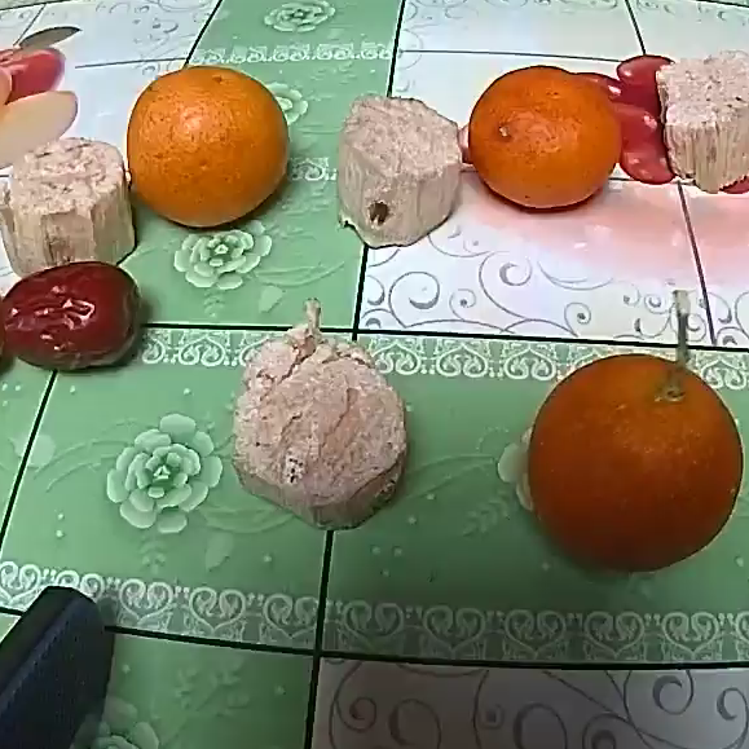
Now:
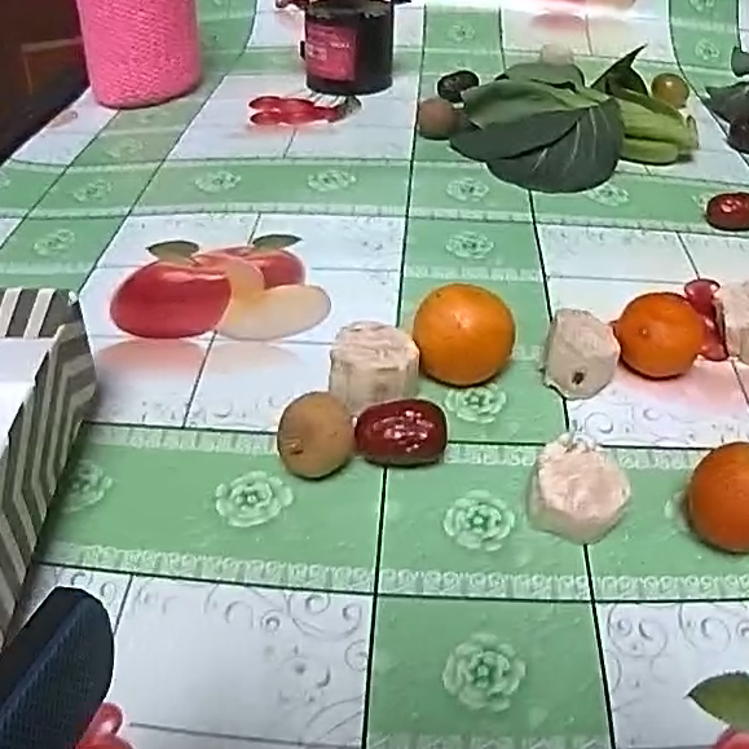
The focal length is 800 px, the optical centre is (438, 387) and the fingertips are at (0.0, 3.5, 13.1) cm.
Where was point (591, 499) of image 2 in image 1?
[325, 457]
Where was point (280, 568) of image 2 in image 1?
out of view
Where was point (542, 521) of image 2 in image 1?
[253, 484]
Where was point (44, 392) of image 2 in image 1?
out of view
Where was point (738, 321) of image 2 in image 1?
[688, 118]
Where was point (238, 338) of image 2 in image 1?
out of view
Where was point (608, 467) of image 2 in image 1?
[371, 389]
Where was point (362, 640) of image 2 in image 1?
out of view
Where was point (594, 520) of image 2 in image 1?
[324, 499]
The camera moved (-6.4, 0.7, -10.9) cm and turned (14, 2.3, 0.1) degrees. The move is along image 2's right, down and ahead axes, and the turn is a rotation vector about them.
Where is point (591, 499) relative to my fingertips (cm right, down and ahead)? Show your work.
Same point in image 1: (325, 457)
Lens distortion: small
Corrected for the turn = (325, 457) rotated by (-14, -2.3, -0.1) degrees = (285, 664)
Disparity in x = 285 - 591 = -306 px
Pixels from centre = 285 - 438 = -153 px
Depth = (focal length * move right - pixels from centre * move ahead) / disparity = (800 * (-6.4) - (-153) * (-10.9)) / (-306) = (-5120 - 1667.7) / (-306) = -6787.7 / (-306) = 22.2 cm
Right of the camera ≈ 4.4 cm
Down from the camera ≈ 3.2 cm
Offset = (right, down, depth) - fingertips = (4.4, 3.2, 22.2) - (0.0, 3.5, 13.1) = (4.4, -0.3, 9.1) cm
Is that point where the fingertips would close? no
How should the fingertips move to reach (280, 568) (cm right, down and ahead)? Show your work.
Same point in image 1: out of view, so can't triangulate
Depth by eye ≈ 21.3 cm
Right of the camera ≈ -4.3 cm
Down from the camera ≈ 5.0 cm
Offset = (right, down, depth) - fingertips = (-4.3, 5.0, 21.3) - (0.0, 3.5, 13.1) = (-4.3, 1.5, 8.2) cm
Is that point where the fingertips would close? no
